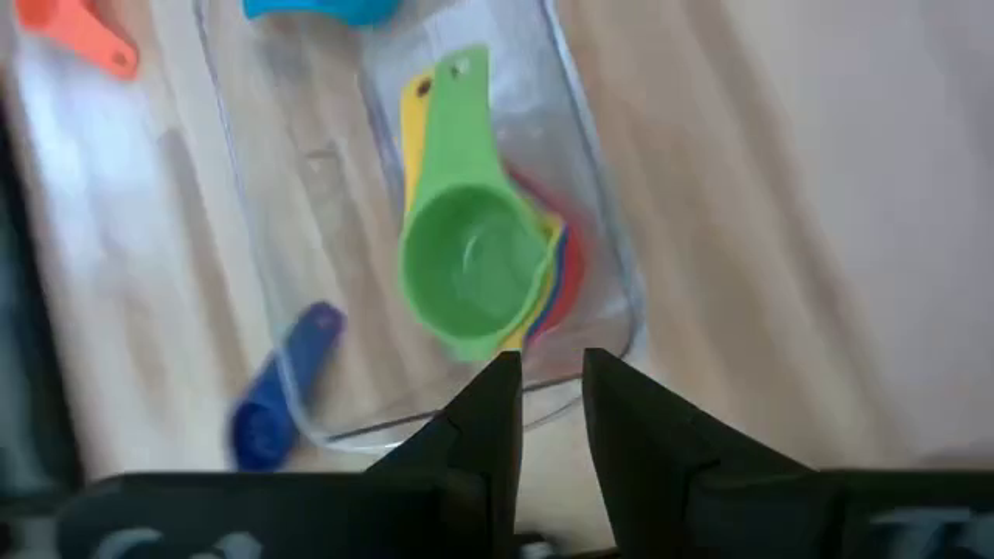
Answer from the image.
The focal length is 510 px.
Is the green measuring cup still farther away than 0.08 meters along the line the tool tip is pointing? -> Yes
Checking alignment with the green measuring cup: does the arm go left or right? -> Left
